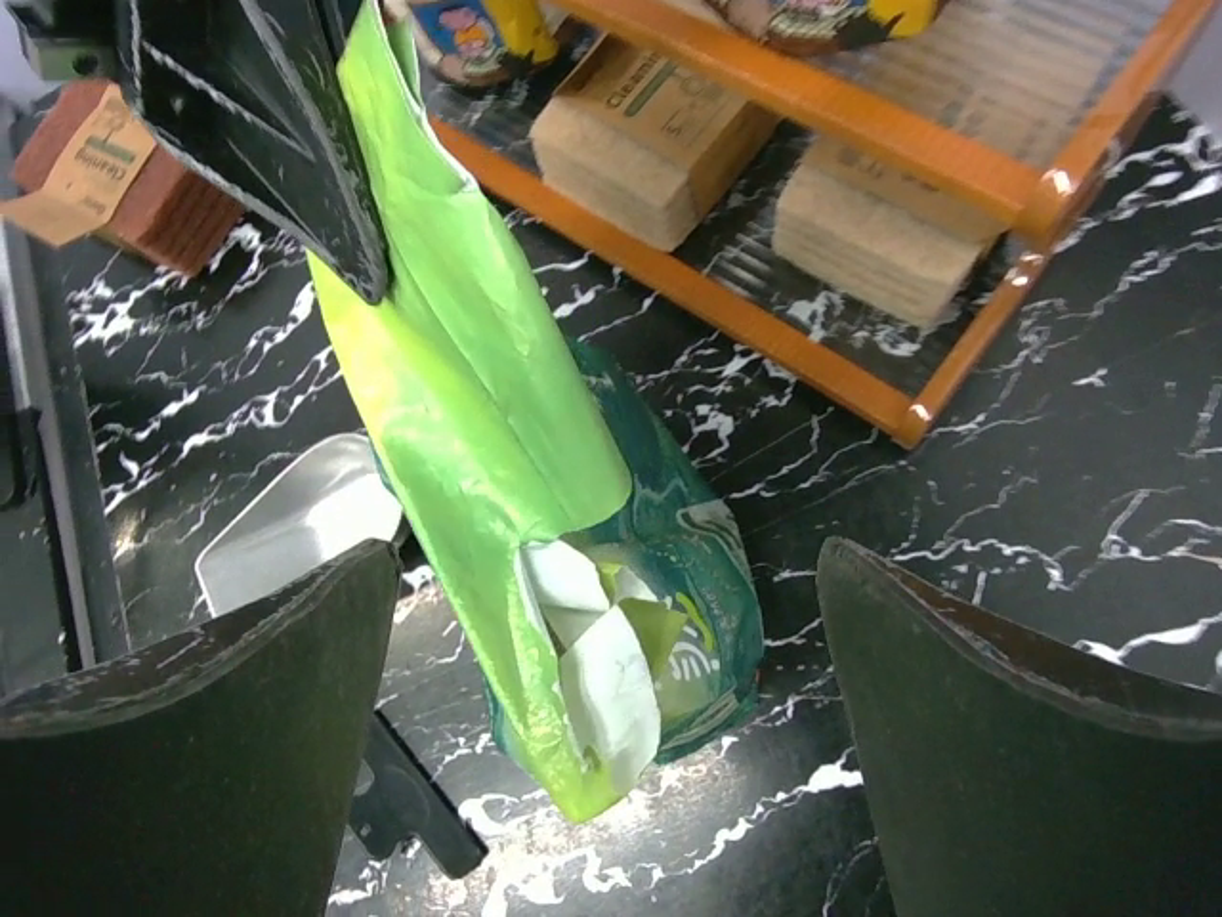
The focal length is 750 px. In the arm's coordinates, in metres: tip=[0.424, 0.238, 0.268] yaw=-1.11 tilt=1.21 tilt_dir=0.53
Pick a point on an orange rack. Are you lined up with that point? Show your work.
Orange rack: at (1037, 201)
Going straight down, the gripper lands at: (706, 661)
Error right in the picture ≈ 0.129 m
Error up in the picture ≈ 0.132 m
Picture right, in the arm's axes = (cos(yaw), sin(yaw)) = (cos(-1.11), sin(-1.11)) = (0.445, -0.896)
Picture up, in the arm's axes = (-sin(yaw), cos(yaw)) = (0.896, 0.445)
Move = error right × picture right + error up × picture up = 0.129 × (0.445, -0.896) + 0.132 × (0.896, 0.445) = (0.176, -0.057) m
Goal = tip + move = (0.424, 0.238) + (0.176, -0.057) = (0.600, 0.181) m
Distance to move = √(0.176² + (-0.057)²) = 0.185 m
Lined up (within 0.02 m)? 0.185 ≥ 0.02, so no
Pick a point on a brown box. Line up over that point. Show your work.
Brown box: at (638, 138)
Going straight down, the gripper lands at: (706, 661)
Error right in the picture ≈ -0.017 m
Error up in the picture ≈ 0.264 m
Picture right, in the arm's axes = (cos(yaw), sin(yaw)) = (cos(-1.11), sin(-1.11)) = (0.445, -0.896)
Picture up, in the arm's axes = (-sin(yaw), cos(yaw)) = (0.896, 0.445)
Move = error right × picture right + error up × picture up = -0.017 × (0.445, -0.896) + 0.264 × (0.896, 0.445) = (0.229, 0.133) m
Goal = tip + move = (0.424, 0.238) + (0.229, 0.133) = (0.653, 0.371) m
Distance to move = √(0.229² + 0.133²) = 0.265 m
Lined up to begin with (within 0.02 m)? 0.265 ≥ 0.02, so no
